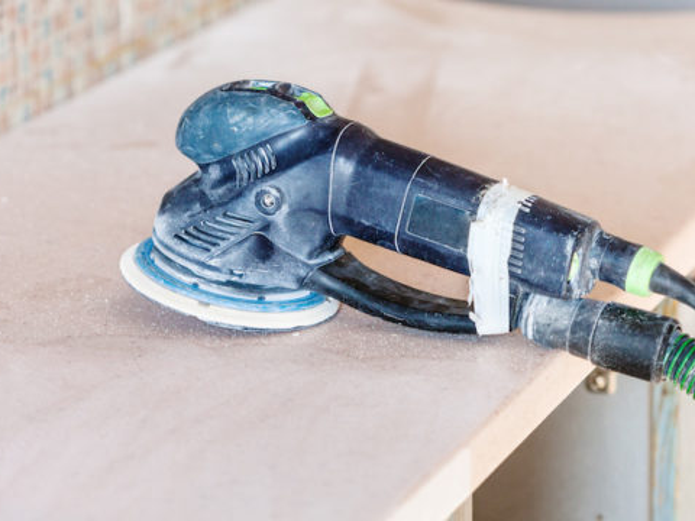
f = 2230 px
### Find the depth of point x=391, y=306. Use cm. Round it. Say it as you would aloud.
one hundred fifty-four centimetres

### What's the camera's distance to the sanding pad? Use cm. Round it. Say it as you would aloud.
one hundred fifty-four centimetres

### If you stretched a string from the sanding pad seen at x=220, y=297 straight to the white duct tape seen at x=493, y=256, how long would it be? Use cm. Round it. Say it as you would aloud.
nineteen centimetres

